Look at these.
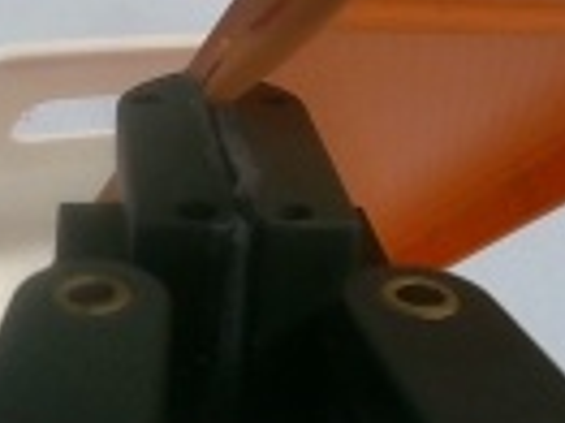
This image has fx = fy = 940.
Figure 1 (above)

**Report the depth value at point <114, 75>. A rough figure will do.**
19cm

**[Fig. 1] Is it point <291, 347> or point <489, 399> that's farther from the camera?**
Point <291, 347>

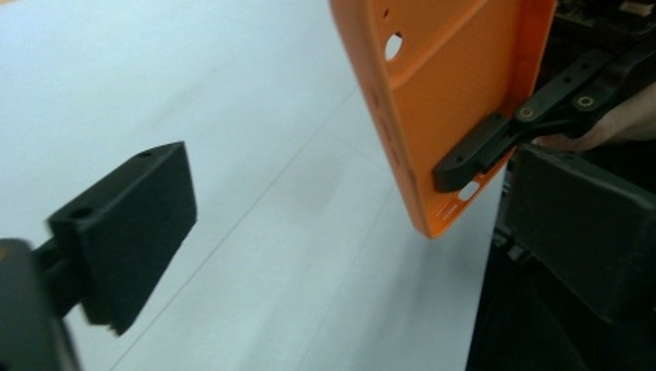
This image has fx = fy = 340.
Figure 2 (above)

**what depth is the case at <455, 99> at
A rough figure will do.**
13cm

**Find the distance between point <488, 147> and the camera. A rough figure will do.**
15cm

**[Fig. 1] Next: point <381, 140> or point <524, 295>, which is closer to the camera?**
Point <381, 140>

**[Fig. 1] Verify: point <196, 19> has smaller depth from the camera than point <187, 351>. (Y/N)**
N

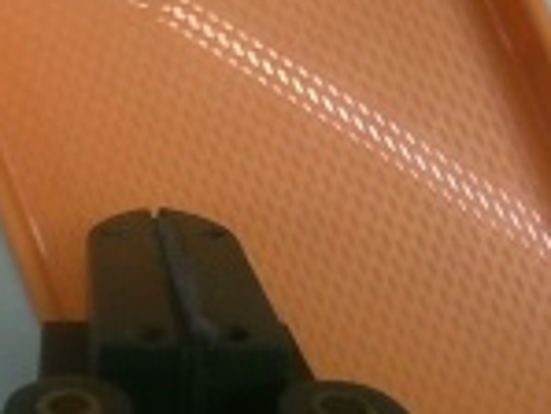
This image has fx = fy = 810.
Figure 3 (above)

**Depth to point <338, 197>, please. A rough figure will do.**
12cm

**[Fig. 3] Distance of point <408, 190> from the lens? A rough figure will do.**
12cm

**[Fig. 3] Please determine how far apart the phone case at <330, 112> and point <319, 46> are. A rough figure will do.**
1cm

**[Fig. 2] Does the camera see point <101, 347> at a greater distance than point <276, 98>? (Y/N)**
N

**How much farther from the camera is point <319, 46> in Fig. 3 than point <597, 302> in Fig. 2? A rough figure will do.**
5cm

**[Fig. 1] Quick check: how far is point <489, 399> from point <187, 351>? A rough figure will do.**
3cm

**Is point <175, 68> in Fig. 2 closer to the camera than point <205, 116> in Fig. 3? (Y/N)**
N

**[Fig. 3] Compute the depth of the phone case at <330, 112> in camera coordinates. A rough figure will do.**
12cm

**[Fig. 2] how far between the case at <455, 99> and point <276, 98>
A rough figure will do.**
24cm

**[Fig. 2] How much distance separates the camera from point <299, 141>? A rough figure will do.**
32cm

